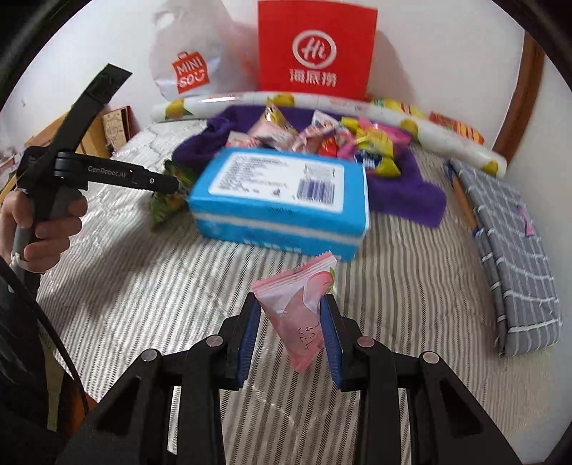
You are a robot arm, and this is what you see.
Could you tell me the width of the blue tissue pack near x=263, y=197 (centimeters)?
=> Probably around 9.7 cm.
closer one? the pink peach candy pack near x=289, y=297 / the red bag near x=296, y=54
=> That's the pink peach candy pack.
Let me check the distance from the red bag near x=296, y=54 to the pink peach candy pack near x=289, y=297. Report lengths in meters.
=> Just about 0.447 m.
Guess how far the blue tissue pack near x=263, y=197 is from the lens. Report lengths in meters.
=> Somewhere near 0.174 m.
